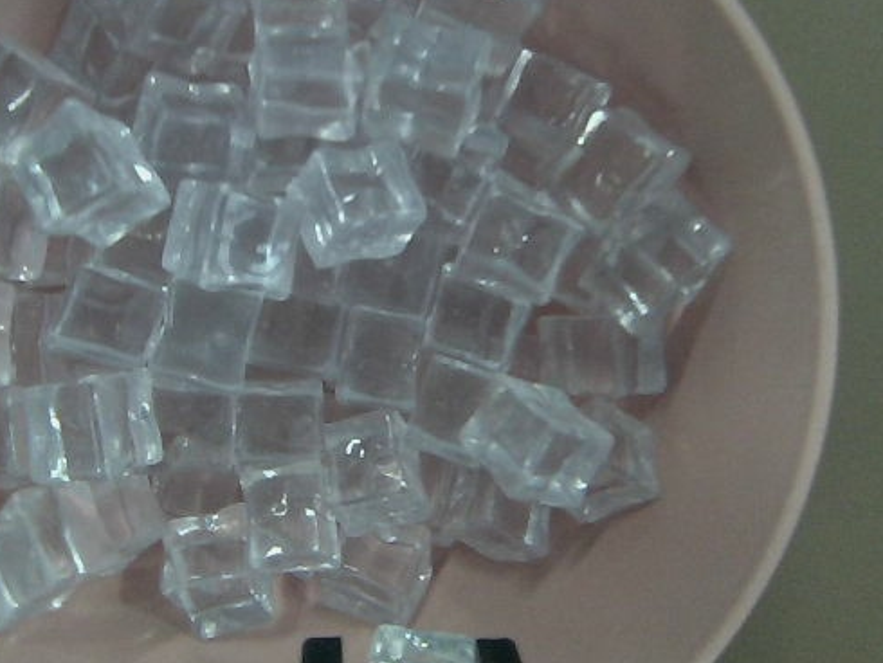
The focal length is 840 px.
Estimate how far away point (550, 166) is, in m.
0.196
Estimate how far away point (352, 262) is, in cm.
19.6
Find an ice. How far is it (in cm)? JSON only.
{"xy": [359, 199], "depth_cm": 18.9}
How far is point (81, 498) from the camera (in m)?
0.184
